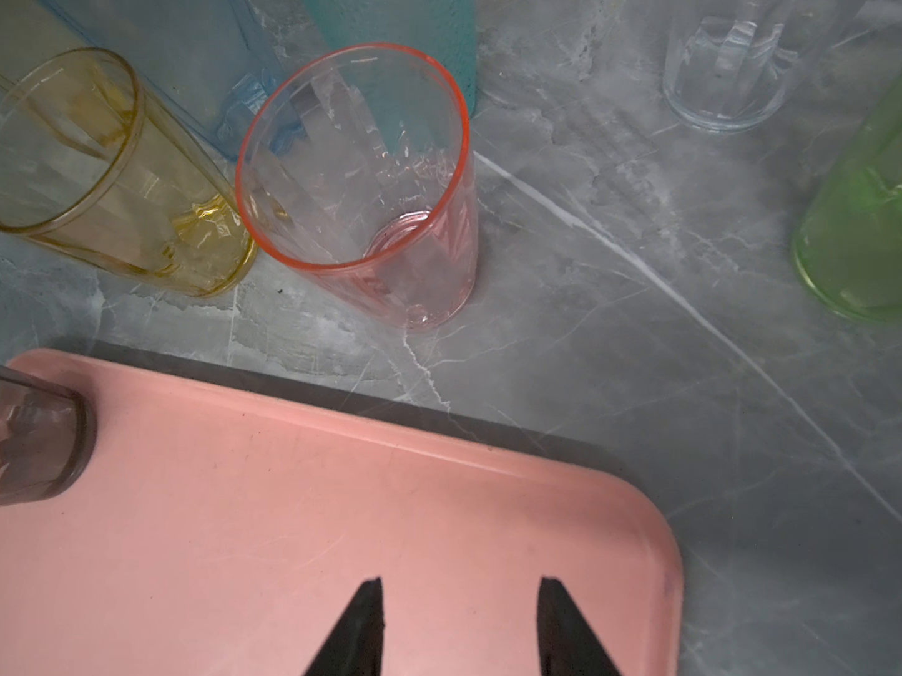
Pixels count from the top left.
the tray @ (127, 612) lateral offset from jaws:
Left 162 mm
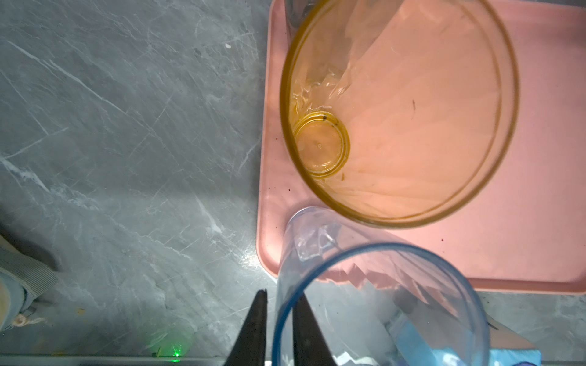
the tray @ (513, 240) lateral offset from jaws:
Right 257 mm
